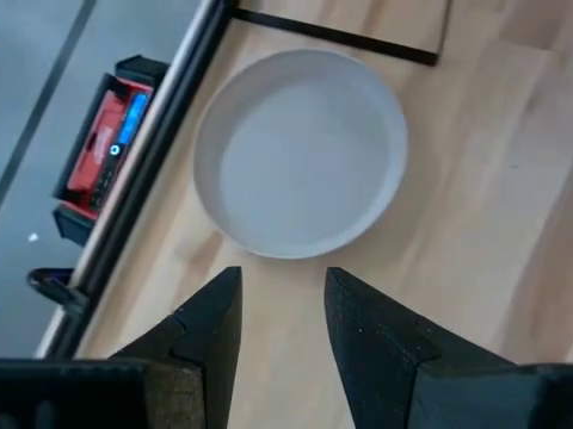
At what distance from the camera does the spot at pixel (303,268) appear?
33.2 centimetres or so.

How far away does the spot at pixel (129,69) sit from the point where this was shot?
97.8 centimetres or so.

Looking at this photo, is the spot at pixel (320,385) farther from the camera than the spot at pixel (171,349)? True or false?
true

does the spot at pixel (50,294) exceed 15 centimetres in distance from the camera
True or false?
true

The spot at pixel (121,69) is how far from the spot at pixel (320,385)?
They're about 96.2 centimetres apart.

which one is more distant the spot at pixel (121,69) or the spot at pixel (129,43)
I think the spot at pixel (129,43).

